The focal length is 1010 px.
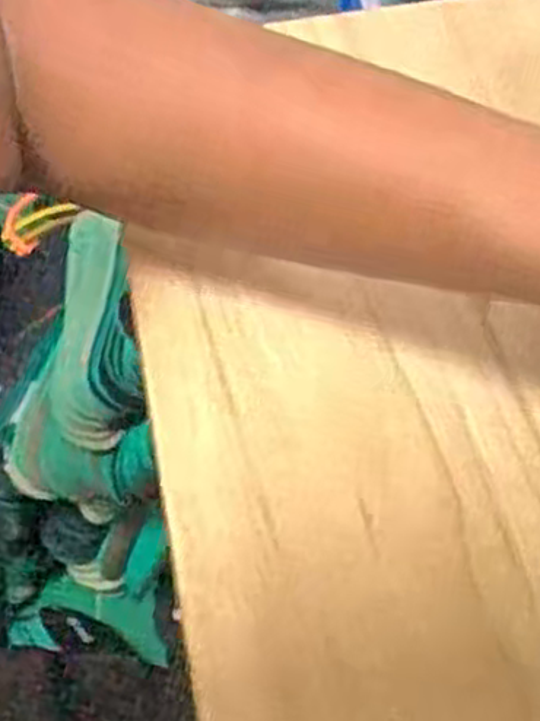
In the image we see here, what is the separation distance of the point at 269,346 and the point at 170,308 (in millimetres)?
37

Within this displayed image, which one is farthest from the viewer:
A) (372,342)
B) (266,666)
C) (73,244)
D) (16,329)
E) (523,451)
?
(16,329)

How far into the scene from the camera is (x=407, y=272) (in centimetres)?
28.5

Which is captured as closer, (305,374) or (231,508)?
(231,508)

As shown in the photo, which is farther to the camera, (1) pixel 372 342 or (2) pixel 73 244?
(2) pixel 73 244

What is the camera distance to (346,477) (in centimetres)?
31.0

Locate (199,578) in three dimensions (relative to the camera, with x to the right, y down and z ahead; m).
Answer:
(-0.020, 0.061, 0.292)

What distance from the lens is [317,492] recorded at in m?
0.307

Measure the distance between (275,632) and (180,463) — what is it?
0.196ft

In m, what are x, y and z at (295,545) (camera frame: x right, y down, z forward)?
(0.008, 0.053, 0.299)

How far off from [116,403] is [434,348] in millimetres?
563

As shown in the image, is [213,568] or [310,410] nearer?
[213,568]

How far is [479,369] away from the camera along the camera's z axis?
328mm

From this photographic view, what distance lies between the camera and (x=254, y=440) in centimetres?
31.9

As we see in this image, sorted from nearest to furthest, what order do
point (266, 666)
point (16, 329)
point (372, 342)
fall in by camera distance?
point (266, 666) → point (372, 342) → point (16, 329)

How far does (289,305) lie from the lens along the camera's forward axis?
0.353 metres

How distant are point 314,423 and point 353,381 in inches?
0.83

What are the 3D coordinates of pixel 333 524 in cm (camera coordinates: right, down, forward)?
(1.9, 4.8, 30.2)

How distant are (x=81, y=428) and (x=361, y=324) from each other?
600 mm

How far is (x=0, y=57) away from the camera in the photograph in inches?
11.20

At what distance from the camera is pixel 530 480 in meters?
0.305

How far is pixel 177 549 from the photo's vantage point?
0.296 m

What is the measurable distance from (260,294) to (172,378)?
48 millimetres
